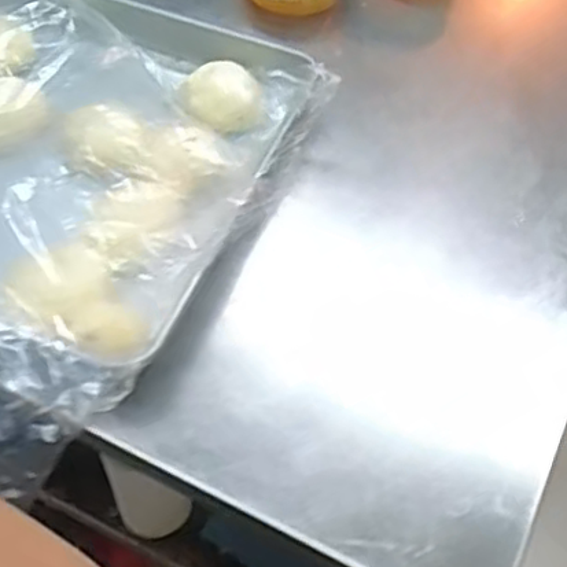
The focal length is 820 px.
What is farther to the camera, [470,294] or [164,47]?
[164,47]

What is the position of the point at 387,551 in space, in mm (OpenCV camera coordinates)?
(74, 187, 585)

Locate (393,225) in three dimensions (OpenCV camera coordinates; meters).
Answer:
(0.103, -0.054, 0.764)

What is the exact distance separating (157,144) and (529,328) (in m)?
0.356

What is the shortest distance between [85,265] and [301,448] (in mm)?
215

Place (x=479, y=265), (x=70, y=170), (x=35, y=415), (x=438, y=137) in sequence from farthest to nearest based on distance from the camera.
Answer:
(x=438, y=137) → (x=479, y=265) → (x=70, y=170) → (x=35, y=415)

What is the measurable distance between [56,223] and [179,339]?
0.431 ft

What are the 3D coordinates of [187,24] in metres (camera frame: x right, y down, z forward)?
(-0.100, -0.271, 0.858)

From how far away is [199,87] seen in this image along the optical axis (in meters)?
0.823

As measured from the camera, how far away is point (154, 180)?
0.684 metres

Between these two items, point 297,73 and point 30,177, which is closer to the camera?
point 30,177

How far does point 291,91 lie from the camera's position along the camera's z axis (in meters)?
0.781

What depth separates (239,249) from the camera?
0.687 meters

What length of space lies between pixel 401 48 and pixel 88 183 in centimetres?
42.8

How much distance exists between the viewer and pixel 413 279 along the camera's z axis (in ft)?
2.403

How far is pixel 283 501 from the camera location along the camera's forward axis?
23.84 inches

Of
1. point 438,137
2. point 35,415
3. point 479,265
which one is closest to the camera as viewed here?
point 35,415

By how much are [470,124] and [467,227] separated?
148 millimetres

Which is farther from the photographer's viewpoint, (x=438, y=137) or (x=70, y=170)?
(x=438, y=137)

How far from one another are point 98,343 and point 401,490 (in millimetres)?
252

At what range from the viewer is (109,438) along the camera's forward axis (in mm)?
620

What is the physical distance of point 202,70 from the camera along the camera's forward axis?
835 mm

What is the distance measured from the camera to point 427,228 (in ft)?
2.503
